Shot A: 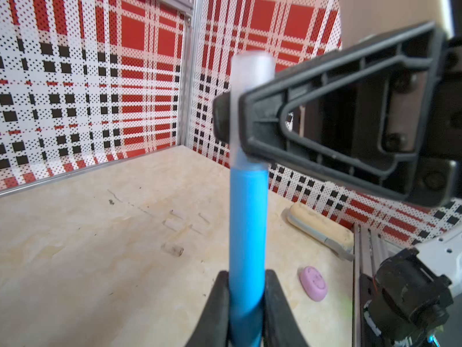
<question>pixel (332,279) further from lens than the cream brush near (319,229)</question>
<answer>nope</answer>
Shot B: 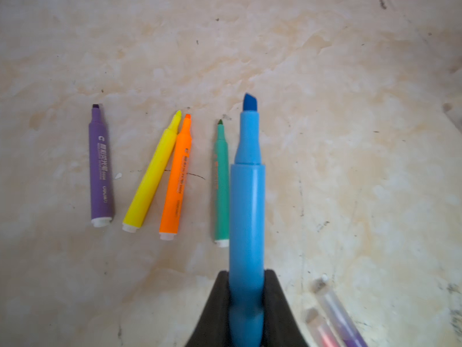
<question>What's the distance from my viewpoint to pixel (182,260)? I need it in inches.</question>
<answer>7.1</answer>
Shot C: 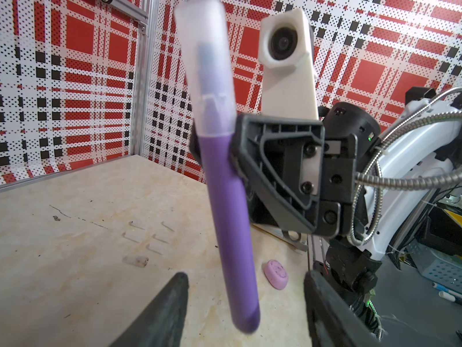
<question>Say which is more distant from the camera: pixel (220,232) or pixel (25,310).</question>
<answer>pixel (25,310)</answer>
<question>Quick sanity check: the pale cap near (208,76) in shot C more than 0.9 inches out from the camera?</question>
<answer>yep</answer>
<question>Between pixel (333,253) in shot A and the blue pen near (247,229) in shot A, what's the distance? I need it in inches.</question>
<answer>20.3</answer>
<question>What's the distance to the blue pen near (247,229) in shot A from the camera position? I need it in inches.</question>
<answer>2.5</answer>
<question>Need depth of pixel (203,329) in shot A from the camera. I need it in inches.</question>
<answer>2.1</answer>
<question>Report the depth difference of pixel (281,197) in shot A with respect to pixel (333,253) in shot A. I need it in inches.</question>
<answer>6.7</answer>
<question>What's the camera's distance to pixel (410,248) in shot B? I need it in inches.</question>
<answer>7.2</answer>
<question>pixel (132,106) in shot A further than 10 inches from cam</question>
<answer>yep</answer>
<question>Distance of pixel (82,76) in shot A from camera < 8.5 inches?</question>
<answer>nope</answer>
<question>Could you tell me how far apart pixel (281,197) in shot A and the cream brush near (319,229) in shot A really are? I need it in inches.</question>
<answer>7.0</answer>
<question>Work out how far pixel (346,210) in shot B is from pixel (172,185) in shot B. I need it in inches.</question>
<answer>7.0</answer>
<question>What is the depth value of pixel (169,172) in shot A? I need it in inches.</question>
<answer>25.4</answer>
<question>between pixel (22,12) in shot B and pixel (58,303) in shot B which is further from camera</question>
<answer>pixel (22,12) in shot B</answer>
